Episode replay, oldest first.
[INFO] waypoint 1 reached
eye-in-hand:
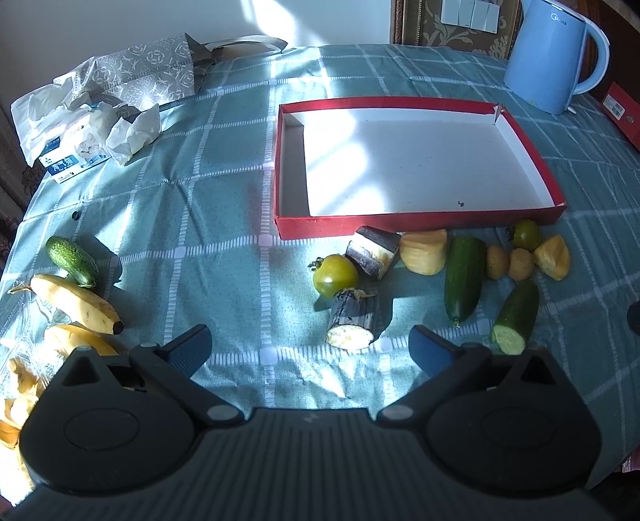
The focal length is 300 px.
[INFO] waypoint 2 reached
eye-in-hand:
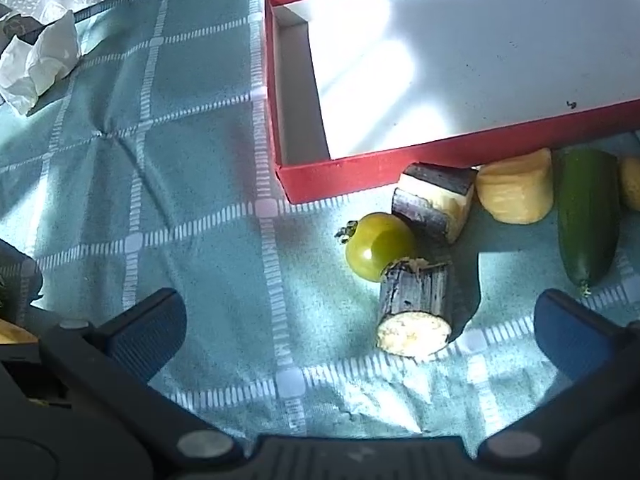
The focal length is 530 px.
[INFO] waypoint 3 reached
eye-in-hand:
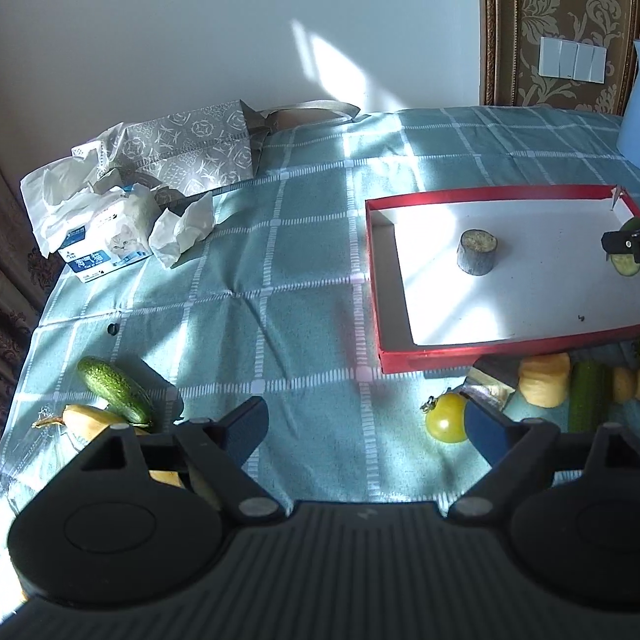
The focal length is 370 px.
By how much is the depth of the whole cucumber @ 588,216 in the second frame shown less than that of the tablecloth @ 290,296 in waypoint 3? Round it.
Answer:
10 cm
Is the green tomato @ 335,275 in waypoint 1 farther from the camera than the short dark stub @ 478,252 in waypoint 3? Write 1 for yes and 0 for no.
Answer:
0
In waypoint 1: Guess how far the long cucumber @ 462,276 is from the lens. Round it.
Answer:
around 22 cm
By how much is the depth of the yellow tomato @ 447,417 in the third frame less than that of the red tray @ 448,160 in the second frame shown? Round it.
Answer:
5 cm
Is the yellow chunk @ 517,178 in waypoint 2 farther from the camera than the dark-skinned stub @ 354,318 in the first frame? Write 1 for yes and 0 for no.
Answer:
1
